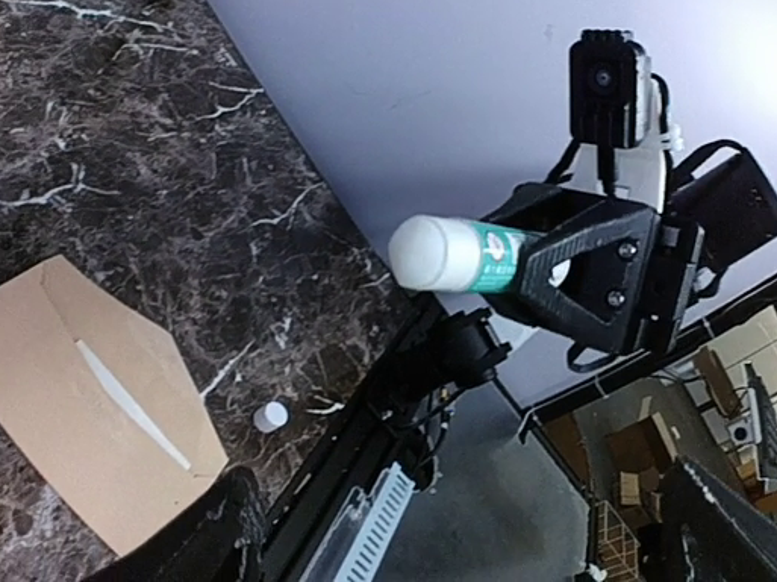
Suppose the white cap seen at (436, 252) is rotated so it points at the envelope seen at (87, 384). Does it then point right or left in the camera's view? left
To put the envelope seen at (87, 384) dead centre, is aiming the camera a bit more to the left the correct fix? yes
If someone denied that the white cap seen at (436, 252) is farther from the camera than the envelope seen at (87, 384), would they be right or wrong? right
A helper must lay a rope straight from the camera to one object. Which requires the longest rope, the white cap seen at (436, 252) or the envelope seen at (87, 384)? the envelope
